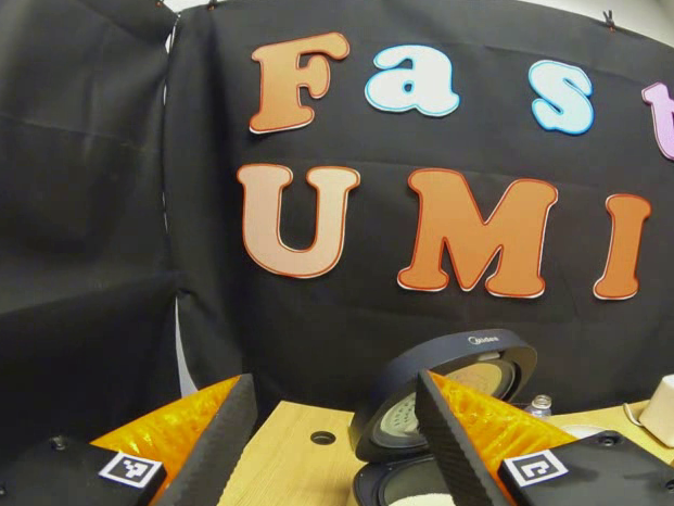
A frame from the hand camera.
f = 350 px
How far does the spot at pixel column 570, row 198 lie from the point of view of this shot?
697mm.
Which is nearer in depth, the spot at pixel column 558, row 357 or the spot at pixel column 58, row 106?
The spot at pixel column 58, row 106.
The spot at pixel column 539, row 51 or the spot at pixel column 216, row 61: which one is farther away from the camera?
The spot at pixel column 216, row 61.
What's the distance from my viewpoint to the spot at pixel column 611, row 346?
705mm.
